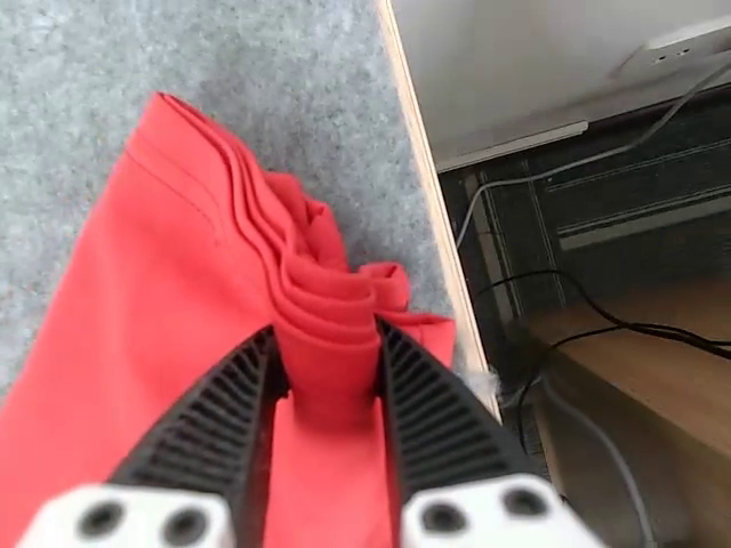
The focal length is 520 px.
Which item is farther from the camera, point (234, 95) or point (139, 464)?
point (234, 95)

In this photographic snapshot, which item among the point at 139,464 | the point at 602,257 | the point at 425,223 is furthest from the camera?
the point at 602,257

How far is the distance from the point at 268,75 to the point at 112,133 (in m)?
0.059

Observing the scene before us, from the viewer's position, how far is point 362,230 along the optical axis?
0.561 ft

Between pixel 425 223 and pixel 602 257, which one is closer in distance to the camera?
pixel 425 223

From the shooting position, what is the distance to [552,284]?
103.9cm

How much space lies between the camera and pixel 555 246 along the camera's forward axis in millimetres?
1038

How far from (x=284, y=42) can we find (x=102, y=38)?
0.214ft

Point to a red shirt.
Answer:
(173,285)

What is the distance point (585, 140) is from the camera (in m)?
1.012

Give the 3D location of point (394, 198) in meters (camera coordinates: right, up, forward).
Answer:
(0.012, 0.023, 0.170)

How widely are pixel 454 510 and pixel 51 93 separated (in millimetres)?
191

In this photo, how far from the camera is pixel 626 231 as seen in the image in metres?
1.018

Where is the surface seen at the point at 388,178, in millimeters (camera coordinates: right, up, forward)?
(10, 29, 170)

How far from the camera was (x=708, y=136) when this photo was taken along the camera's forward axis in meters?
0.985

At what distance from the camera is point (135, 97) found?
0.180 metres

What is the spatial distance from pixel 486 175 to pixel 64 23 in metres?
0.942

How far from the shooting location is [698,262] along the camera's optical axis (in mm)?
994
